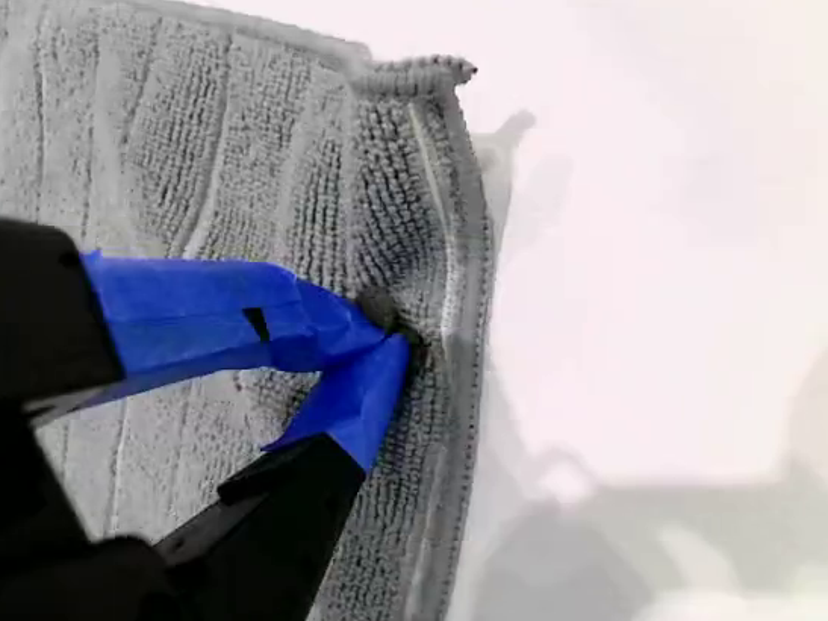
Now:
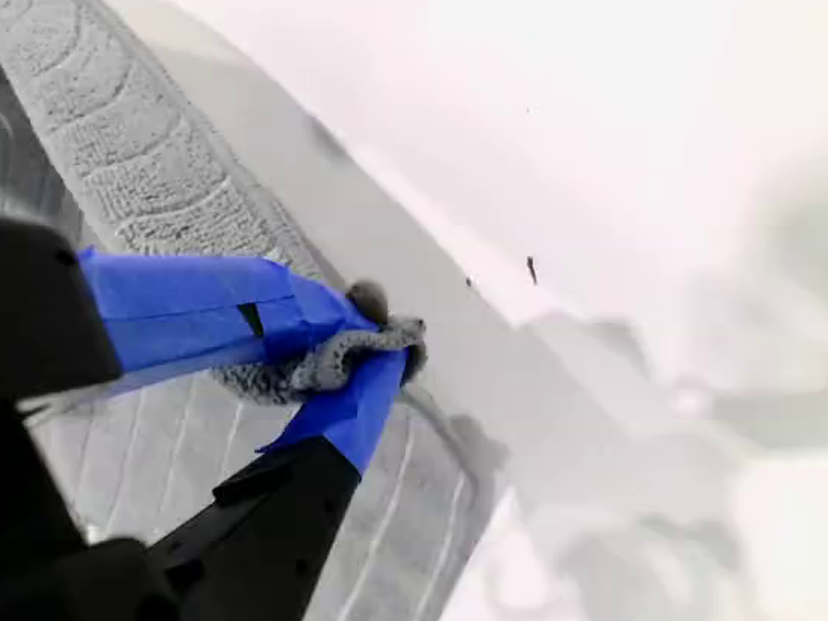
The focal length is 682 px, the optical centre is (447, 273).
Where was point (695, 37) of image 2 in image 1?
out of view
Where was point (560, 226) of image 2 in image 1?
out of view
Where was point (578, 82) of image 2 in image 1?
out of view
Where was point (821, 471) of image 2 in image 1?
out of view
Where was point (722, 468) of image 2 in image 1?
out of view
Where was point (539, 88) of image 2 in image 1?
out of view
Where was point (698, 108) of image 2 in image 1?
out of view
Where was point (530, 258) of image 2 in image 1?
out of view
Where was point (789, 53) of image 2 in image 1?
out of view
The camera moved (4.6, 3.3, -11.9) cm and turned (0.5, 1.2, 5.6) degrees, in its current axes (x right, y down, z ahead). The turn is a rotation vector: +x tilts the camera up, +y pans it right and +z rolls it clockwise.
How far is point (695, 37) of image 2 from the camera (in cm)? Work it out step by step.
Match in image 1: out of view, so can't triangulate
Estimated depth ≈ 16.4 cm
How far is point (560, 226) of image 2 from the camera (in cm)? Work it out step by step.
Match in image 1: out of view, so can't triangulate
Estimated depth ≈ 19.3 cm
